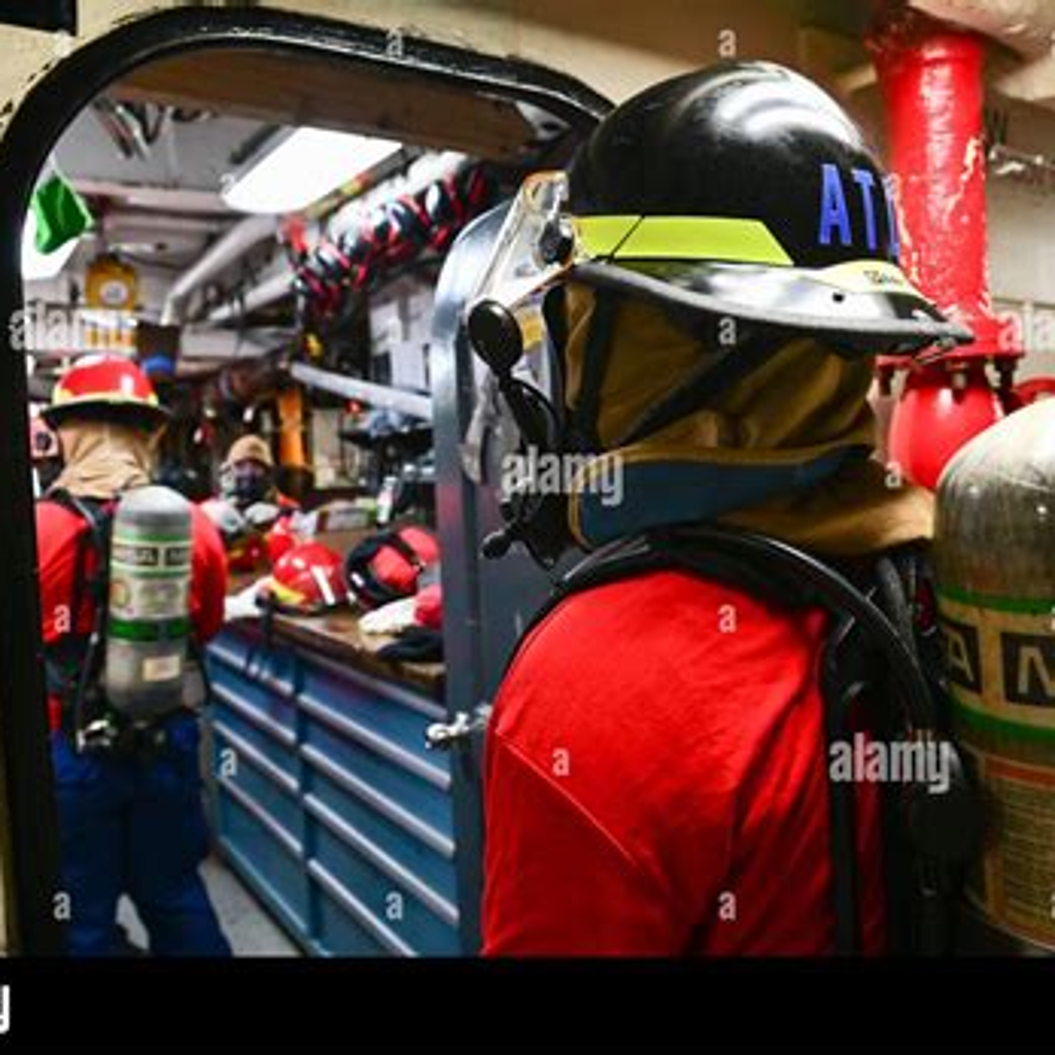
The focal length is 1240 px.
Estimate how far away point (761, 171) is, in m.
1.063
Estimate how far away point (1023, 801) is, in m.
0.924
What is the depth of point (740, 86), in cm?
108.8
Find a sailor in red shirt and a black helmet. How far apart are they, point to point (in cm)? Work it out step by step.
Sailor in red shirt: pixel (670, 448), depth ≈ 103.5 cm
Black helmet: pixel (749, 211), depth ≈ 106.7 cm
Gap in the image plane ≈ 21.8 cm
Depth gap = 106.7 − 103.5 = 3.2 cm
Distance = √(gap in the image plane² + depth gap²) = √(21.8² + 3.2²) = 22.0 cm
